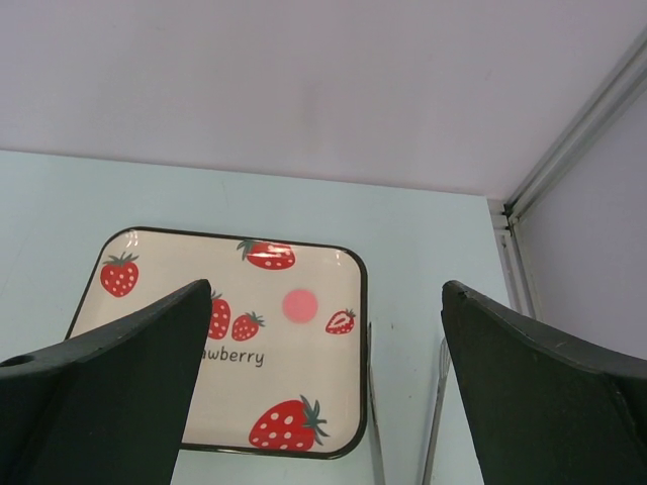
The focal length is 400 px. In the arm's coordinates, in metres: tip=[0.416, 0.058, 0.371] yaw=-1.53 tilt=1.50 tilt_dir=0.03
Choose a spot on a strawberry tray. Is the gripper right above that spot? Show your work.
Strawberry tray: at (281, 383)
Spot straight below the gripper: (298, 439)
Gap right in the image ≈ -0.023 m
Gap up in the image ≈ 0.060 m
Image right, in the arm's axes = (cos(yaw), sin(yaw)) = (cos(-1.53), sin(-1.53)) = (0.041, -0.999)
Image up, in the arm's axes = (-sin(yaw), cos(yaw)) = (0.999, 0.041)
Move = gap right × image right + gap up × image up = -0.023 × (0.041, -0.999) + 0.060 × (0.999, 0.041) = (0.059, 0.025) m
New position = tip + move = (0.416, 0.058) + (0.059, 0.025) = (0.475, 0.083) m
Length of the move = √(0.059² + 0.025²) = 0.064 m
Lined up (within 0.02 m)? 0.064 ≥ 0.02, so no
